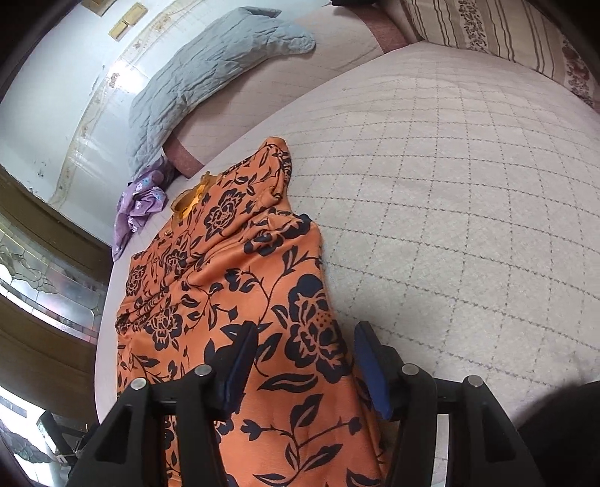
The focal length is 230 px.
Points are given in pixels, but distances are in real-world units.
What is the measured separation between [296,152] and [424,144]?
191mm

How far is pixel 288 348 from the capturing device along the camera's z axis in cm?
16.6

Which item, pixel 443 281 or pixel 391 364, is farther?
pixel 443 281

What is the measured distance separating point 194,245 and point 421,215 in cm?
28.9

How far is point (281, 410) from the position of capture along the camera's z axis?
0.144 metres

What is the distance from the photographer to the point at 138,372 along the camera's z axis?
0.214 meters

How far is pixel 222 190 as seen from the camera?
31.5 cm

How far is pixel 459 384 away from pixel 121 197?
3.939 ft

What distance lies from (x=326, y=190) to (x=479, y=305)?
0.190 metres

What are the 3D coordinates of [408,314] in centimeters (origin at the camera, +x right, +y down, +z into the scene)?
(7.0, 3.5, 14.1)

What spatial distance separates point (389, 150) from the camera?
0.218 metres

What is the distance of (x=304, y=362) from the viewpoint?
15.5cm

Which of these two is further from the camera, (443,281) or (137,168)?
(137,168)

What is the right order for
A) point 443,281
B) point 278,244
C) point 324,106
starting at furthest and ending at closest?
point 324,106 → point 278,244 → point 443,281

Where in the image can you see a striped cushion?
[506, 33]

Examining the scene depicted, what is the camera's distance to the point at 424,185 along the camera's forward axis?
0.176m

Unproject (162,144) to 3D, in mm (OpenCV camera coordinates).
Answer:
(-414, -343, 498)

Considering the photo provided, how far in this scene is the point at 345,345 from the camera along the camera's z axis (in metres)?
0.140
